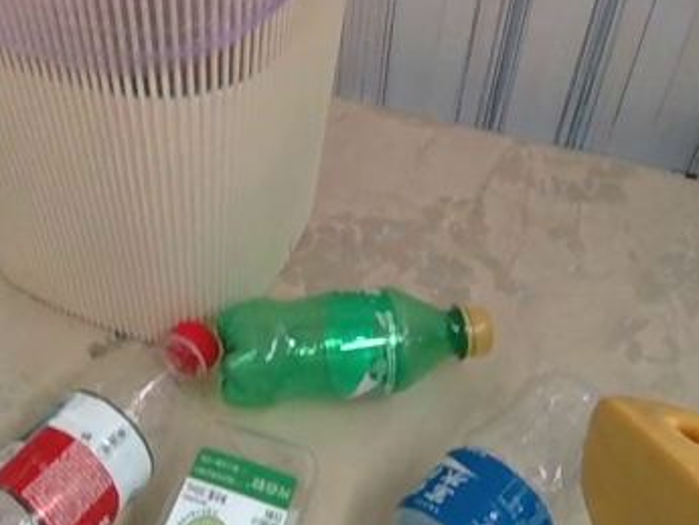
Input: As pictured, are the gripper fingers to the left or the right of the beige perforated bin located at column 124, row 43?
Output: right
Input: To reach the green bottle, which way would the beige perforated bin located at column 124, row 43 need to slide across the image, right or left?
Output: right
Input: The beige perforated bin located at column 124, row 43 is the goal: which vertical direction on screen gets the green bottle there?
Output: up
